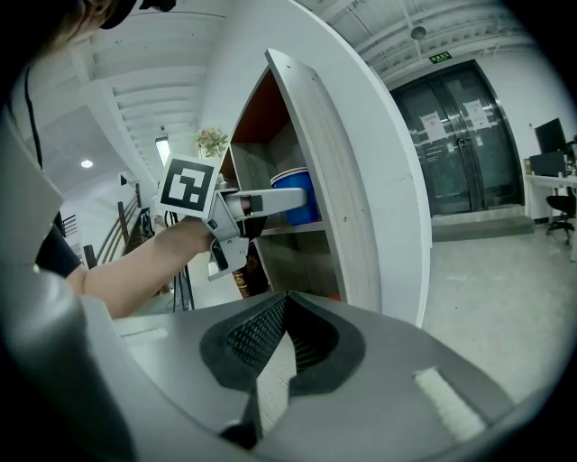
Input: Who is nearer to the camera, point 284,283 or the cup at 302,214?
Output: The cup at 302,214 is nearer.
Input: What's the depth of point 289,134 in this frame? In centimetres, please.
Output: Close to 33.9cm.
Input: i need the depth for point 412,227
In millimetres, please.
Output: Roughly 187mm.
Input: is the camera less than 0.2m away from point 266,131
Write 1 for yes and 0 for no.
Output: 0
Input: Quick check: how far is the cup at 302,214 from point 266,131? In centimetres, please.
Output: Looks like 30.4cm.
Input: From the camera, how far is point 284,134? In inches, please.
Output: 14.0in or so.
